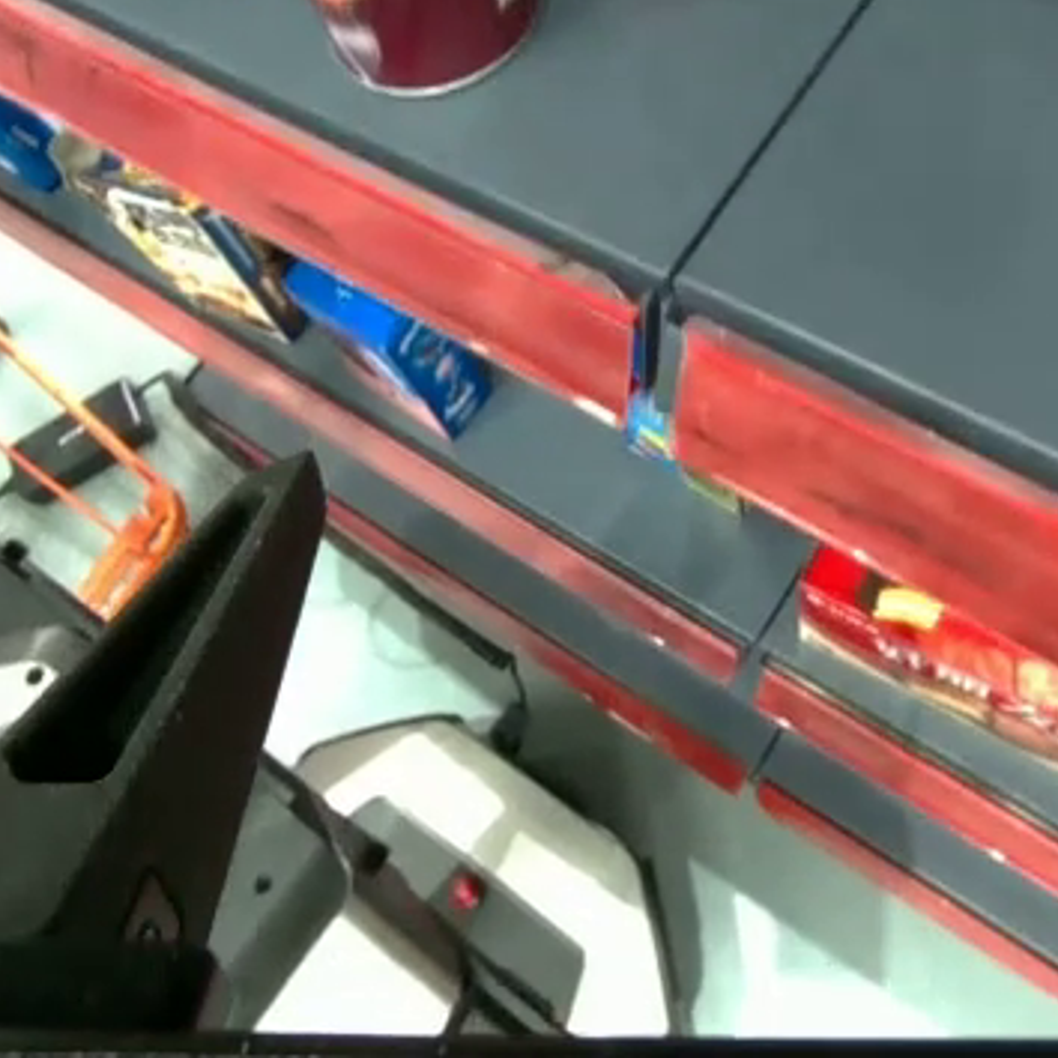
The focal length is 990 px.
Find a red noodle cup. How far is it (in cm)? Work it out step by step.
Pixel: (422, 37)
Opposite edges: (333, 38), (524, 38)
Span in the image = 524 - 333 = 191 px
True span ≈ 5.3 cm
Distance from the camera = focal length · true span / span in the image = 990 · 5.3 / 191 = 27.5 cm
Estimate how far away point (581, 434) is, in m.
0.69
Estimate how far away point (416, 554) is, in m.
1.02
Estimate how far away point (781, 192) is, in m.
0.26
